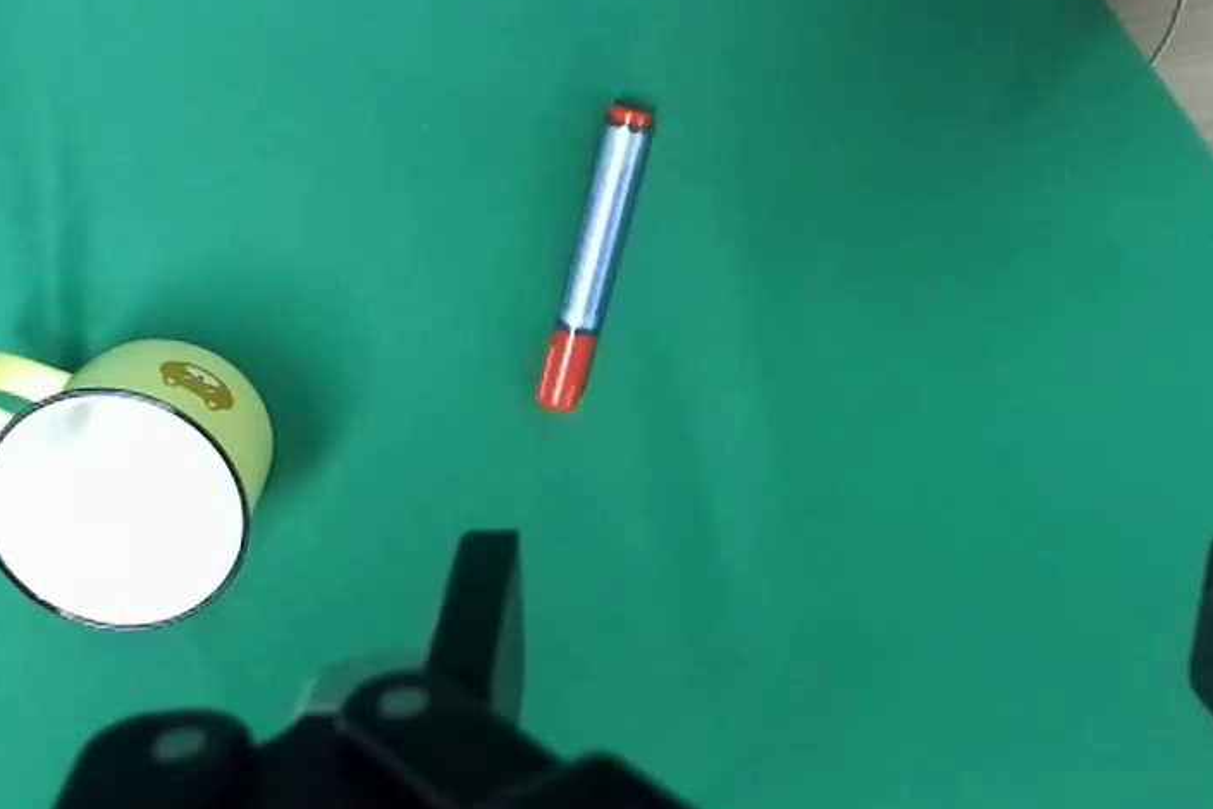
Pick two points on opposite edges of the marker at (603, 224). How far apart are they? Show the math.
Actual span: about 13.0 cm
Endpoints: (556, 411), (634, 108)
Apparent span = sqrt((634 - 556)^2 + (411 - 108)^2) = 313 px
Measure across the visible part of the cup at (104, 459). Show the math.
Actual span: about 10.2 cm
Endpoints: (97, 357), (118, 628)
Apparent span = sqrt((118 - 97)^2 + (628 - 357)^2) = 272 px
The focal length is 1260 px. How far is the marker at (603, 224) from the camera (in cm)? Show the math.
Depth = focal length * actual span / apparent span = 1260 * 13.0 / 313 = 52.3 cm
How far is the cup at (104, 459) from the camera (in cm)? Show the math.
Depth = focal length * actual span / apparent span = 1260 * 10.2 / 272 = 47.2 cm
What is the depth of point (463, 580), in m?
0.141
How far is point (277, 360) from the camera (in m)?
0.528
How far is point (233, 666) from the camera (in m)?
0.579
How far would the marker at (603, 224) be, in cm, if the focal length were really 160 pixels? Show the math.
Depth = focal length * actual span / apparent span = 160 * 13.0 / 313 = 6.6 cm
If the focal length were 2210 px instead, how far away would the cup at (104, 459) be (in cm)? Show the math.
Depth = focal length * actual span / apparent span = 2210 * 10.2 / 272 = 82.9 cm
